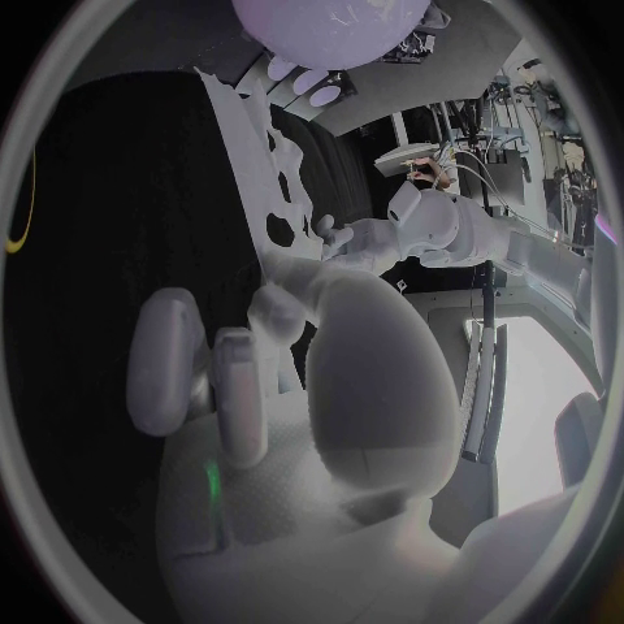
For the point at (196, 212) and the point at (159, 250), which is farther from the camera?
point at (196, 212)
Say the depth of the point at (167, 250). In mm, please. Number only.
387
Does the camera see the point at (445, 289) at a greater distance than the point at (311, 164)?
yes
So is the point at (221, 230) further from the camera than 300 mm, would you say?
yes
